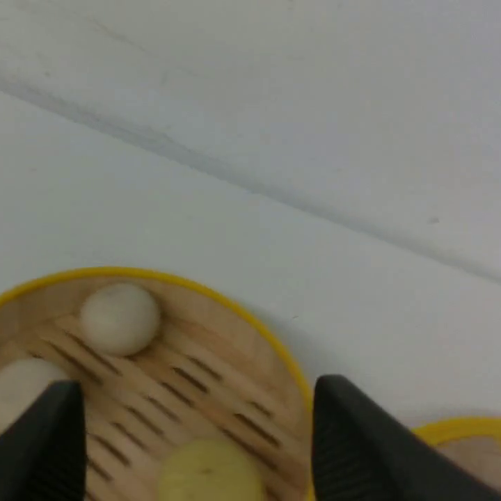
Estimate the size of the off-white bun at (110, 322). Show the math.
True size: about 5.2 cm
Edges: (82, 332), (158, 307)
Size in the image = sqrt((158 - 82)^2 + (332 - 307)^2) = 80 px
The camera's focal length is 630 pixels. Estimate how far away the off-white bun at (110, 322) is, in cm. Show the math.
Distance from the camera = focal length * true size / size in the image = 630 * 5.2 / 80 = 41.0 cm
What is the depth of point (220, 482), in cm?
32.0
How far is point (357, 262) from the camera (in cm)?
54.9
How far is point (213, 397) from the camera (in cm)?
40.2
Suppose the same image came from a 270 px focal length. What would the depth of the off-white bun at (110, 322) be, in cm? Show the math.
Distance from the camera = focal length * true size / size in the image = 270 * 5.2 / 80 = 17.6 cm
